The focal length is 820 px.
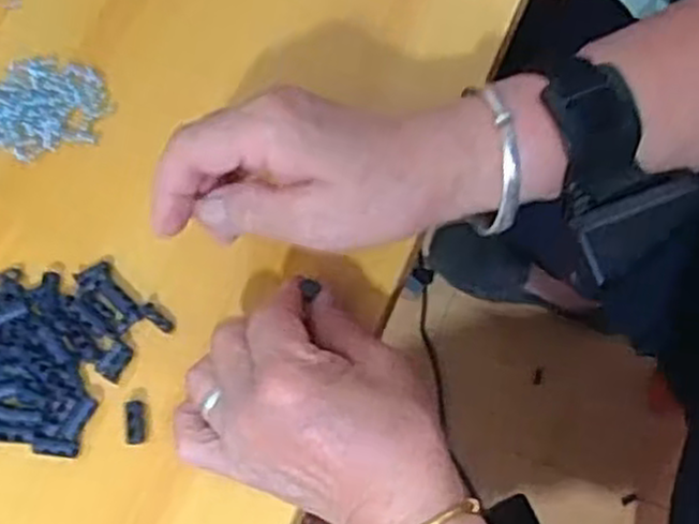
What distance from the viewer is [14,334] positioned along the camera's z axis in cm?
38.2

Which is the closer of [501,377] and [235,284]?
[235,284]

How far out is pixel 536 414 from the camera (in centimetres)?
78.7

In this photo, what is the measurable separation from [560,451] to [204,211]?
544 mm

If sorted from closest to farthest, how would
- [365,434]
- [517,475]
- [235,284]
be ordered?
1. [365,434]
2. [235,284]
3. [517,475]

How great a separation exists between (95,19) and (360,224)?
0.214 meters

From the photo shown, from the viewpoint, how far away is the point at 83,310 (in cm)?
38.5

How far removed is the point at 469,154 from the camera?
12.19 inches

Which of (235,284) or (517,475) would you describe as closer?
(235,284)

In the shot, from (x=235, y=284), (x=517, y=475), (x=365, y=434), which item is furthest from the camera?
(x=517, y=475)

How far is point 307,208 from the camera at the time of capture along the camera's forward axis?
12.04 inches

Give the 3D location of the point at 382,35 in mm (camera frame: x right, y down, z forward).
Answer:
(19, -111, 417)

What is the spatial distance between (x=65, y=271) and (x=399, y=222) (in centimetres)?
17.0

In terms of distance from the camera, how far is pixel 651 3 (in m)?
0.634

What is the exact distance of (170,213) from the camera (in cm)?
33.8

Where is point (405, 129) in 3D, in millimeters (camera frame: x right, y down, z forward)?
(23, -50, 315)

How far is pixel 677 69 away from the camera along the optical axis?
318 mm

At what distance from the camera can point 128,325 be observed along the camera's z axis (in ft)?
1.251

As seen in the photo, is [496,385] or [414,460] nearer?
[414,460]

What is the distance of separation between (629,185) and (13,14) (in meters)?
0.320

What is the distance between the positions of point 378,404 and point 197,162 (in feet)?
0.365

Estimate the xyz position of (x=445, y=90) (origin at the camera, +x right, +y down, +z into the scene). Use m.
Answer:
(0.049, -0.083, 0.405)

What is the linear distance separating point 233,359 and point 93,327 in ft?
0.281
